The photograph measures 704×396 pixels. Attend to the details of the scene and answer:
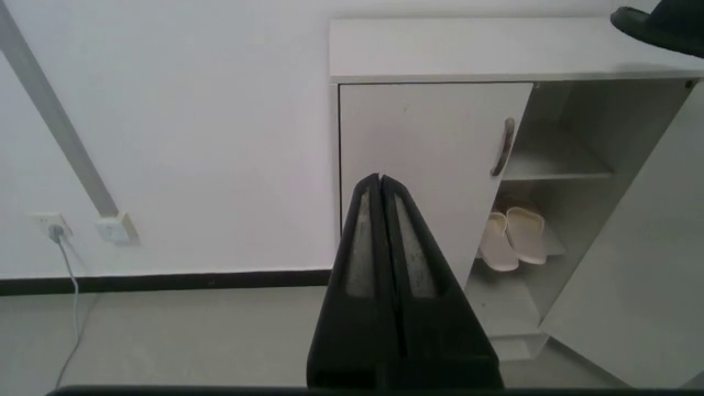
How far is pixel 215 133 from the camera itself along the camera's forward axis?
749mm

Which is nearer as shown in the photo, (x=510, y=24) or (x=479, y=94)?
(x=479, y=94)

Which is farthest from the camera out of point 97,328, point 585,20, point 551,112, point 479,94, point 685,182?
point 97,328

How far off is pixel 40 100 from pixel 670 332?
121.9cm

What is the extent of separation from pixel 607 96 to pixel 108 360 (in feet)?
4.105

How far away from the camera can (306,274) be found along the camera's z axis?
41.10 inches

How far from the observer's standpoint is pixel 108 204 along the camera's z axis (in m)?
0.842

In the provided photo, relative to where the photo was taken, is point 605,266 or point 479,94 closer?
point 479,94

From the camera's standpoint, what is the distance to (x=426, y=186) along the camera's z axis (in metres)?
0.521

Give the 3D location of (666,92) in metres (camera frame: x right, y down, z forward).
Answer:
(0.444, -0.154, 0.511)

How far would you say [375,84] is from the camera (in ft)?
1.361

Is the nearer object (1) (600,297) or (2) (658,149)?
(2) (658,149)

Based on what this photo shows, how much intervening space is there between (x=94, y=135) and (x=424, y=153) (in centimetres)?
68.1

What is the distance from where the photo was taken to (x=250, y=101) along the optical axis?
0.709m

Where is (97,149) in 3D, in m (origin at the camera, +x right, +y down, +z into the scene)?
(-0.538, -0.111, 0.758)

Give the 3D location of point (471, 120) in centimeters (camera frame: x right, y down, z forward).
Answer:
(15.1, -10.3, 45.8)

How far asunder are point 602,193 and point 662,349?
307 millimetres

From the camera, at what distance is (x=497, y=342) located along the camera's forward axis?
2.946ft

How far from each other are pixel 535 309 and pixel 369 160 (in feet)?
2.157

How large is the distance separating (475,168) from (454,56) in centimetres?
15.3

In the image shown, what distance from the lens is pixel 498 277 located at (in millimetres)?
934

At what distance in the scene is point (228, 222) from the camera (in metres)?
0.912

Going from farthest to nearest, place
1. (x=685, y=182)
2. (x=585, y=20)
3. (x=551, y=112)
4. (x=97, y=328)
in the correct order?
1. (x=97, y=328)
2. (x=551, y=112)
3. (x=585, y=20)
4. (x=685, y=182)
